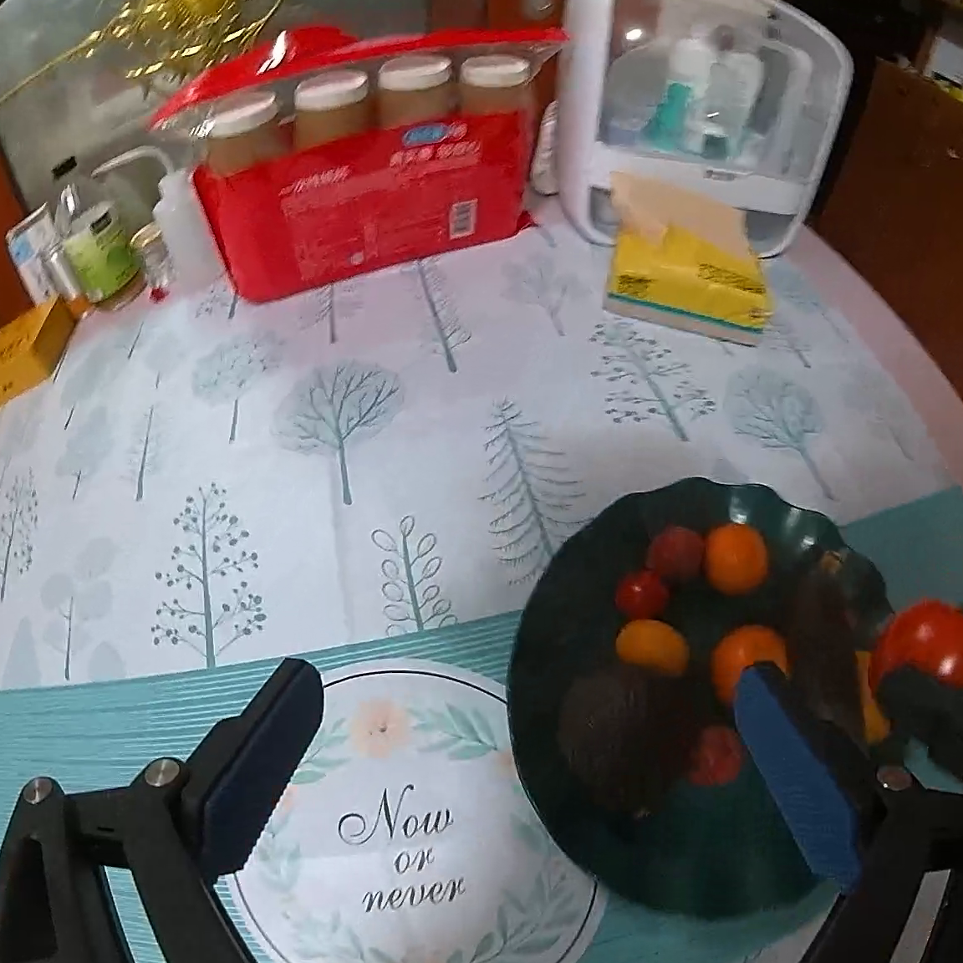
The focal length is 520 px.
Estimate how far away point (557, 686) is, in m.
0.23
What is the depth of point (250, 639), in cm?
25.3
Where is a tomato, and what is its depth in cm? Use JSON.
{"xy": [639, 595], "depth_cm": 25.2}
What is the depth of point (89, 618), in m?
0.25
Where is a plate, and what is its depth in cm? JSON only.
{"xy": [718, 852], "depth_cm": 20.2}
